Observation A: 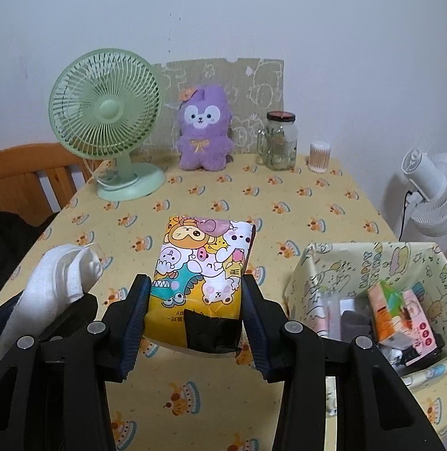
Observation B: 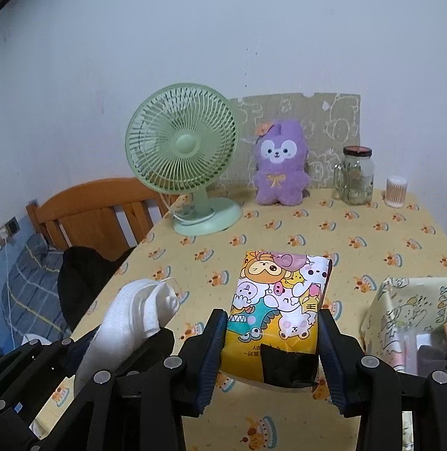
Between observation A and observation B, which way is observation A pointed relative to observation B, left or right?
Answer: right
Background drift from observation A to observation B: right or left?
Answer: right
